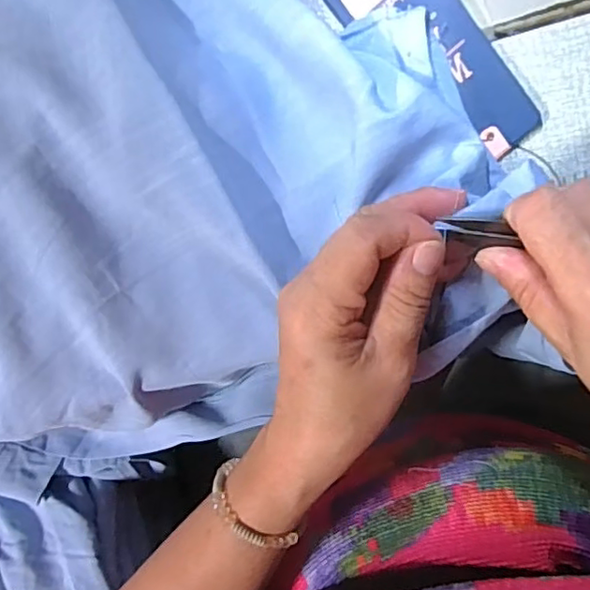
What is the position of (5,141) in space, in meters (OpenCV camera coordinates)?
(-0.126, -0.064, 0.285)

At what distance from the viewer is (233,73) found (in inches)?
11.00

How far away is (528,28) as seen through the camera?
288mm

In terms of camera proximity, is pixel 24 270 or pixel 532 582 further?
pixel 24 270

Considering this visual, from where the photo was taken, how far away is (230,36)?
28.5cm

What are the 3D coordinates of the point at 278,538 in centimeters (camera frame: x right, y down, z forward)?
(-0.7, 11.8, 27.1)

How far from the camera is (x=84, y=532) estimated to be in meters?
0.39

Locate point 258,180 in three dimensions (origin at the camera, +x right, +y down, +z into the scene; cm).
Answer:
(-1.5, -4.9, 28.2)

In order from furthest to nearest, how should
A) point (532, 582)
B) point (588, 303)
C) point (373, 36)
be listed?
point (373, 36), point (532, 582), point (588, 303)

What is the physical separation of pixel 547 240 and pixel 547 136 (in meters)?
0.10

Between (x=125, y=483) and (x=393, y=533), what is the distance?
0.744 ft

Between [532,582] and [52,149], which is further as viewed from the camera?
[52,149]

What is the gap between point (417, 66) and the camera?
0.879 ft

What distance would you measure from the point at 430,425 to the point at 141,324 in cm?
22.4

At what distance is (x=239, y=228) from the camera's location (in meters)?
0.27

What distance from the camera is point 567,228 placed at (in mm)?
201

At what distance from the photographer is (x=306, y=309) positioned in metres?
0.23

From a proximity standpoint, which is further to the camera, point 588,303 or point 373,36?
point 373,36

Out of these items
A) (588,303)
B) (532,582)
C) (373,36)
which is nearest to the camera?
(588,303)

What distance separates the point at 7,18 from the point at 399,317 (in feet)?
0.68

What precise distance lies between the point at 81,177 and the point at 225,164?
2.78 inches

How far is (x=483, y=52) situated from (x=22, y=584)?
41.8cm

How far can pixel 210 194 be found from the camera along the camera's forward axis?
0.889 feet
